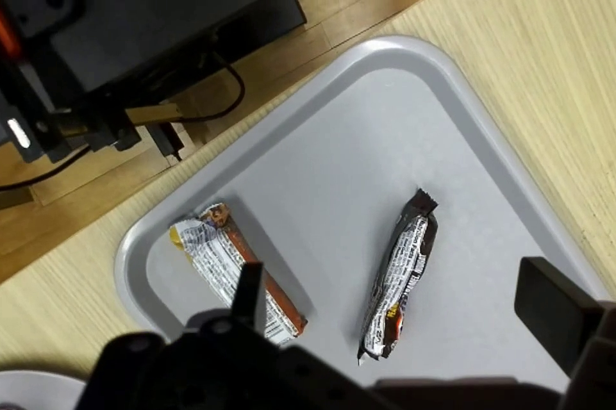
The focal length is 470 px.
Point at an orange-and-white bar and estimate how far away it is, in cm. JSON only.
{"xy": [222, 256], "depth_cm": 34.1}
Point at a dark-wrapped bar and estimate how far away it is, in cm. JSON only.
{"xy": [399, 276], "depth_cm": 34.4}
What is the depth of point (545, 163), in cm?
34.5
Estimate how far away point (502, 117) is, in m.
0.338
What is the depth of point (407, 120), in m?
0.339
